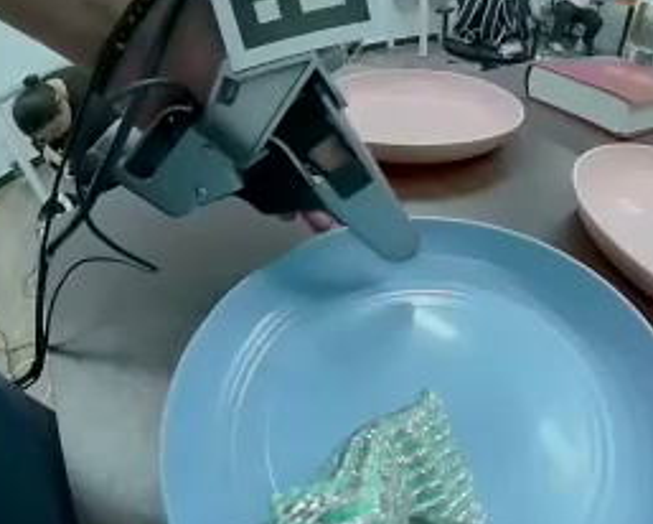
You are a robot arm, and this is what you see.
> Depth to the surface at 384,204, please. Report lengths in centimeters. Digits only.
20.5
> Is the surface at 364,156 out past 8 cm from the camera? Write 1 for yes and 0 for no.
1
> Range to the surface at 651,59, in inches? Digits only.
24.8
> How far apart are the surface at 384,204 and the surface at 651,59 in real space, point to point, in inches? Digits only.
34.6
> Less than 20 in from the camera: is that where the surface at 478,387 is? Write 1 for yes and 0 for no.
1
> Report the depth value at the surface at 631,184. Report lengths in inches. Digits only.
12.1
